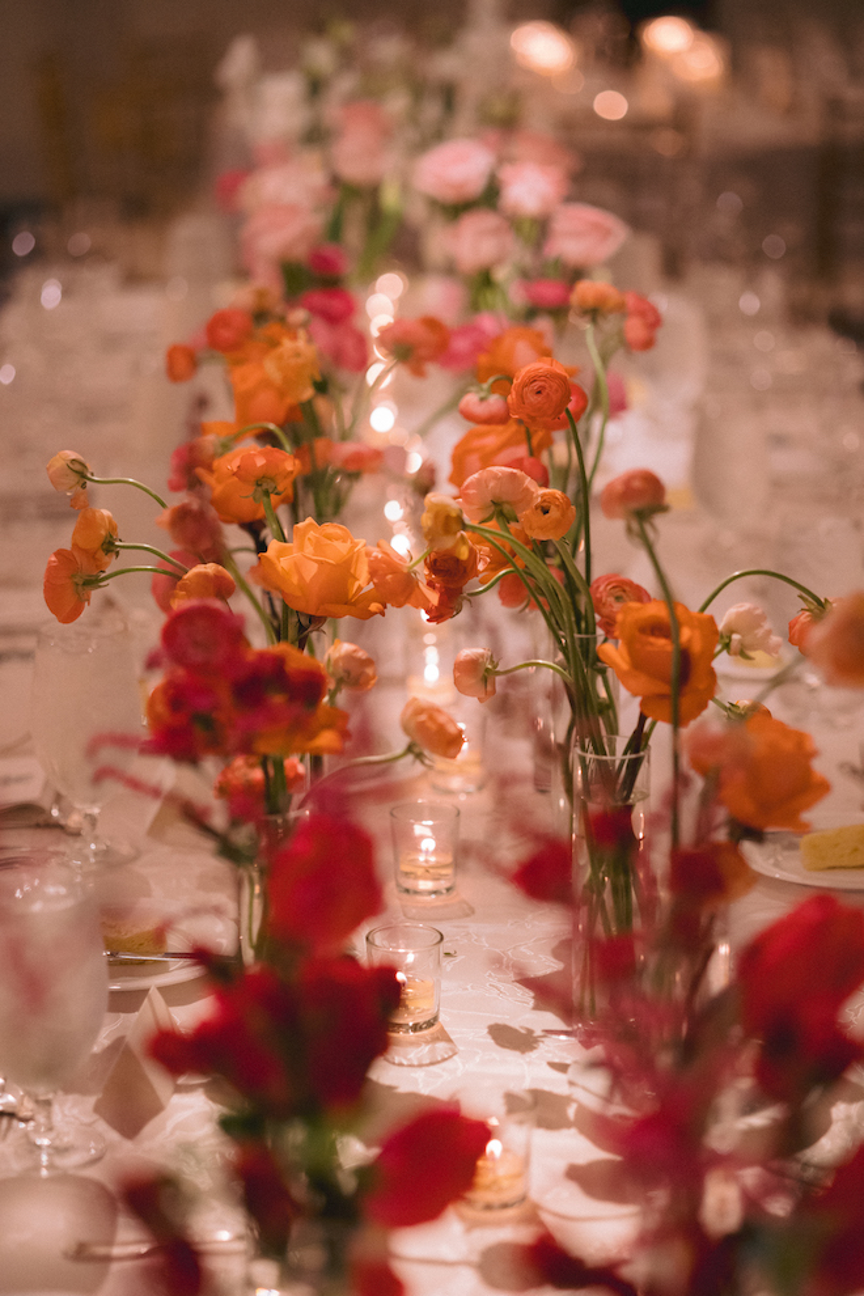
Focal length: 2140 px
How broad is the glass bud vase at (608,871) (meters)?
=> 0.04
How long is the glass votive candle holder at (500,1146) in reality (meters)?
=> 0.07
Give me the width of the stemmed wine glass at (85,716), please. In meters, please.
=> 0.08
